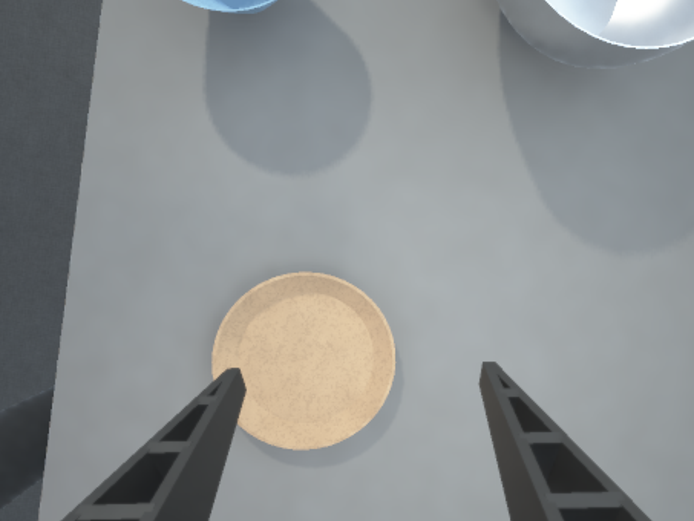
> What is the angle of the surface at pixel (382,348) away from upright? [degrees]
54
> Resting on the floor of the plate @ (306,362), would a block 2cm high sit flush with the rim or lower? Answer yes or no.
No.
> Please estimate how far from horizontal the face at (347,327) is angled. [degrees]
0
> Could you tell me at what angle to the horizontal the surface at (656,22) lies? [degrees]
53
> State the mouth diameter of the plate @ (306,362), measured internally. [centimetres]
14
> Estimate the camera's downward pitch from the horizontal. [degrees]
89
